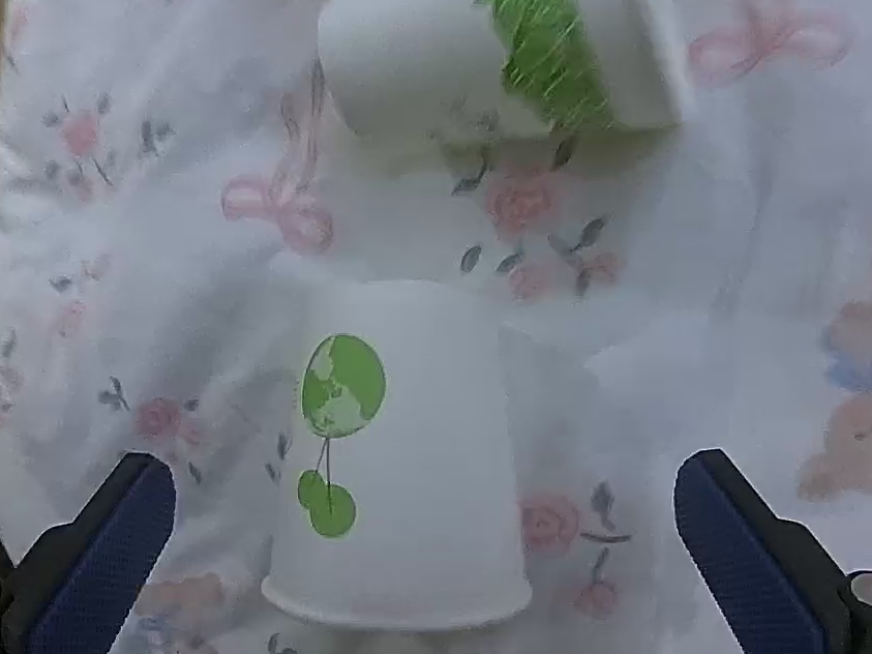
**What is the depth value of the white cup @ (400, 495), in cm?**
13.4 cm

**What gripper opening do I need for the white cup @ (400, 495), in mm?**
53 mm

